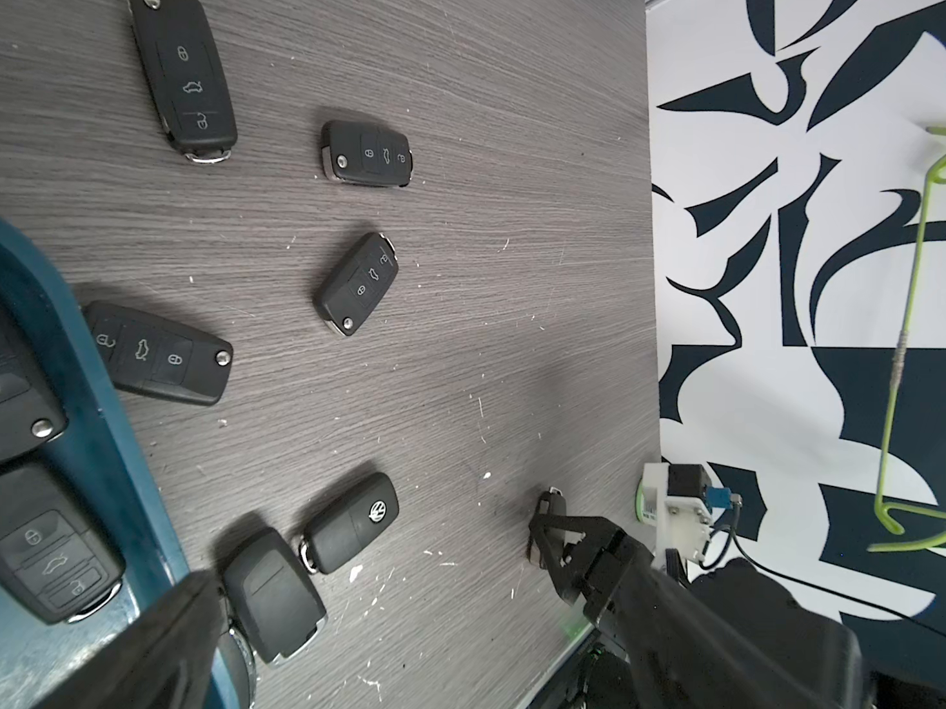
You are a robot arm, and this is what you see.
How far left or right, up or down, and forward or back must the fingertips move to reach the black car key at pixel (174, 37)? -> To get to the black car key at pixel (174, 37): 11.1 centimetres to the left, 12.0 centimetres up and 17.8 centimetres forward.
